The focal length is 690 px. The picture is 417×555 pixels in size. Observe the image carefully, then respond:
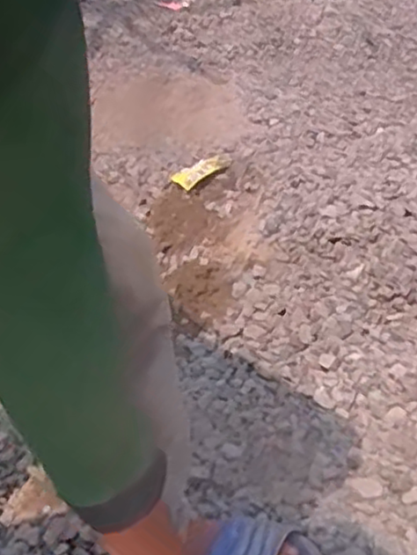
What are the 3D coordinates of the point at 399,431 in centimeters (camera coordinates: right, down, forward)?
(25.3, 20.2, 92.4)

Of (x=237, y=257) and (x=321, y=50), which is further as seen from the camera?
(x=321, y=50)

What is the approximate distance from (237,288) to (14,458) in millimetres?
491

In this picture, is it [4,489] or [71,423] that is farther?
[4,489]

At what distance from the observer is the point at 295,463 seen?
935mm

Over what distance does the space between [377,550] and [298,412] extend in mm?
254

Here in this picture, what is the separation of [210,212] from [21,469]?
65.9 cm

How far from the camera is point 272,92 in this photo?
2018 mm

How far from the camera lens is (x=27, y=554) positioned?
904mm

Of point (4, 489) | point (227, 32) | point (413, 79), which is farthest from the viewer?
point (227, 32)

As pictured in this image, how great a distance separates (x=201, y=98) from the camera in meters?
1.891

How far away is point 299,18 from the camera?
2568 mm

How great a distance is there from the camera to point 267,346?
3.796ft

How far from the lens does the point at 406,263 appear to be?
110.9 cm

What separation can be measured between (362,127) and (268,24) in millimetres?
982

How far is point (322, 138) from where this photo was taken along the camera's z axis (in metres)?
1.692

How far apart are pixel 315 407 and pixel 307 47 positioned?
1720 mm

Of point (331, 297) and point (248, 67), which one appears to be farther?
point (248, 67)

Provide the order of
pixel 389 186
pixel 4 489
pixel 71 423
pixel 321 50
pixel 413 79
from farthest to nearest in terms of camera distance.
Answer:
1. pixel 321 50
2. pixel 413 79
3. pixel 389 186
4. pixel 4 489
5. pixel 71 423

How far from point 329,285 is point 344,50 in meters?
1.412

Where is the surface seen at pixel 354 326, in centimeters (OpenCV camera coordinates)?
(22.8, 7.6, 107.3)

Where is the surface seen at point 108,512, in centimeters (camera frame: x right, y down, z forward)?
(-7.7, 18.1, 54.8)

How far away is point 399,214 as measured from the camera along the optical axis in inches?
46.08
